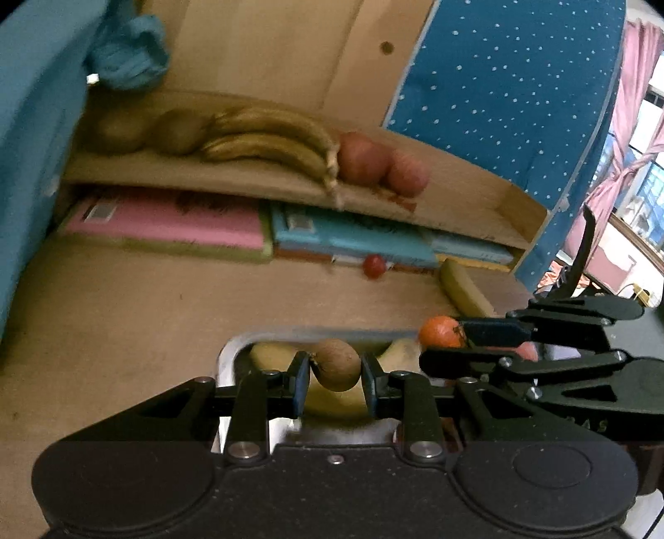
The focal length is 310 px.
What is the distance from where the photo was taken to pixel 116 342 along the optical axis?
177 millimetres

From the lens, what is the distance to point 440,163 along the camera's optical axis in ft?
1.43

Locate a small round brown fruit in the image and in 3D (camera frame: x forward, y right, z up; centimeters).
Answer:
(335, 370), at (15.0, 0.0, -4.2)

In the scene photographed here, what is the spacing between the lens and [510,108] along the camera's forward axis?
404 millimetres

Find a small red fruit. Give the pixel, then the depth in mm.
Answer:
[374,266], 336 mm

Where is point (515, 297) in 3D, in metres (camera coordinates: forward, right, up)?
(0.434, 0.285, -0.019)

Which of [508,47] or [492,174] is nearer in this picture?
[508,47]

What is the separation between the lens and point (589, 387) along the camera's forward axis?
88 millimetres

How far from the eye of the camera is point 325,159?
1.057ft

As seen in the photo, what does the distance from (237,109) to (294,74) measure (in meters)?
0.10

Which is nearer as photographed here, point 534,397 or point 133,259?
point 534,397

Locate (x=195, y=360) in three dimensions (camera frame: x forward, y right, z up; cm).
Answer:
(19.4, -9.5, -5.1)

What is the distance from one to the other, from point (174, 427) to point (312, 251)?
273 millimetres

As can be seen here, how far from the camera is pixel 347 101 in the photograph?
354 mm

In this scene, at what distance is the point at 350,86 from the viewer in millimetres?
340

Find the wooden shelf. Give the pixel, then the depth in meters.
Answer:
(257, 183), 0.286 meters

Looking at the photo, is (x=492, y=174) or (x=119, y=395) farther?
(x=492, y=174)

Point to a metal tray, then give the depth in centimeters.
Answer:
[226,353], 19.4 centimeters

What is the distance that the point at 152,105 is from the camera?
0.839ft

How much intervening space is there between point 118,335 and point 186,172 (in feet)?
0.55

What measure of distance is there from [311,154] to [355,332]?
20.0cm
